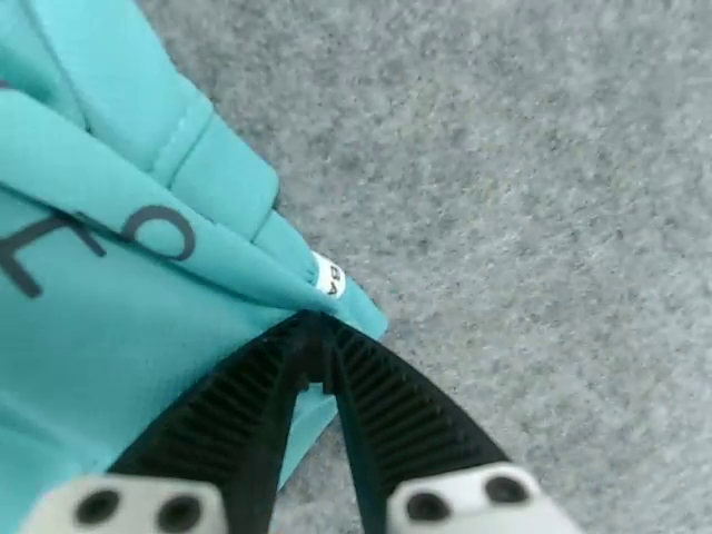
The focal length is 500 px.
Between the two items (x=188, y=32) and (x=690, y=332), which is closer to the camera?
(x=188, y=32)

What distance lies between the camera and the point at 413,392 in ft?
0.329

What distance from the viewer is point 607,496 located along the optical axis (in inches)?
6.06

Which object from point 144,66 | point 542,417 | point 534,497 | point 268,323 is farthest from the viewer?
point 542,417

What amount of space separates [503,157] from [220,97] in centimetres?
6.4

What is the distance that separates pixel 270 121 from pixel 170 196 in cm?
2.6

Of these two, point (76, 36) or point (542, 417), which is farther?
point (542, 417)

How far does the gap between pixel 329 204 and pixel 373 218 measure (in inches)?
0.42

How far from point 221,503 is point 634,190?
0.113 meters

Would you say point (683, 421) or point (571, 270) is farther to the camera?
point (683, 421)

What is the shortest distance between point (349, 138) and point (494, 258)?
0.151ft

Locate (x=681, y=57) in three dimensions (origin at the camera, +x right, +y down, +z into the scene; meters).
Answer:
(0.075, -0.046, 0.114)

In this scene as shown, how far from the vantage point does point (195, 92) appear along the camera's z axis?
0.337ft

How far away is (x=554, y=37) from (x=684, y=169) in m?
0.047

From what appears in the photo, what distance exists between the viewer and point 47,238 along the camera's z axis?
0.097 m

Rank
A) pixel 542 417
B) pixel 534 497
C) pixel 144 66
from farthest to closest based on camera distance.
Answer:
pixel 542 417 → pixel 144 66 → pixel 534 497

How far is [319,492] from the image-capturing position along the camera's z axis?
0.460ft

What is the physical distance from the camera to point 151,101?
9.9 cm

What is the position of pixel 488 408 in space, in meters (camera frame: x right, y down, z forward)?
(0.038, 0.041, 0.138)

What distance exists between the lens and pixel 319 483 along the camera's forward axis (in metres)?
0.139

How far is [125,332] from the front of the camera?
0.353ft

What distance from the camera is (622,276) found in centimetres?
13.0

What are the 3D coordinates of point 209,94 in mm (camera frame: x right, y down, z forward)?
(-29, -34, 104)
